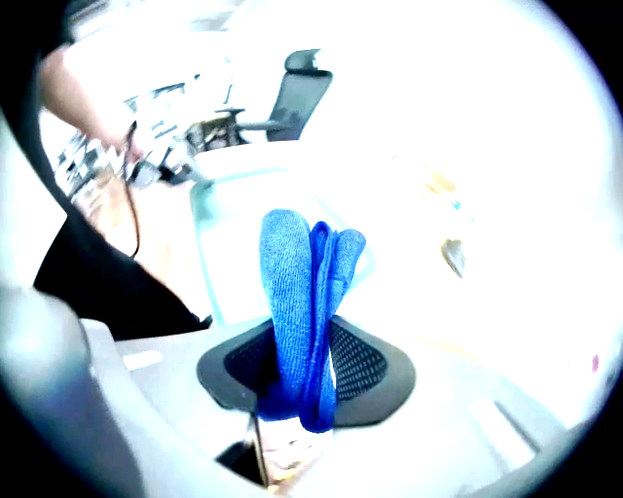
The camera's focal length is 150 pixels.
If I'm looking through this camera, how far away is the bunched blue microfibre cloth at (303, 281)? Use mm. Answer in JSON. {"estimate_mm": 99}
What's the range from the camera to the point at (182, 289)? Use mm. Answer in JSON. {"estimate_mm": 793}
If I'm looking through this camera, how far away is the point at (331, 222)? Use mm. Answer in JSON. {"estimate_mm": 275}
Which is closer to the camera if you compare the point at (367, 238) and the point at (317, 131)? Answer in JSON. {"estimate": "point at (367, 238)"}
